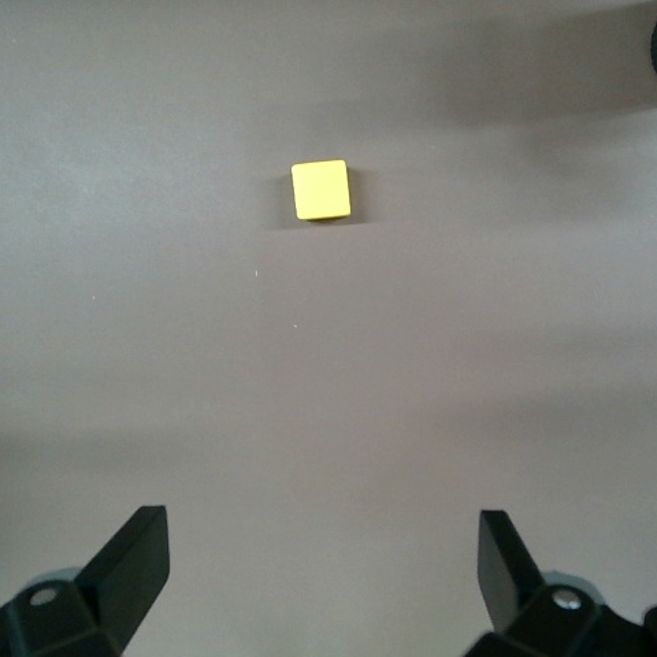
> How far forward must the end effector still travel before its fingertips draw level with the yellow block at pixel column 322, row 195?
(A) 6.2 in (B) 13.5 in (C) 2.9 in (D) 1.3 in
(B) 13.5 in
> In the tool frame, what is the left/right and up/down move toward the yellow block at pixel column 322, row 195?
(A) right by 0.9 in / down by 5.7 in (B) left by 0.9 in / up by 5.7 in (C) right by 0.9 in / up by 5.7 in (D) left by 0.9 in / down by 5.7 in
(B) left by 0.9 in / up by 5.7 in
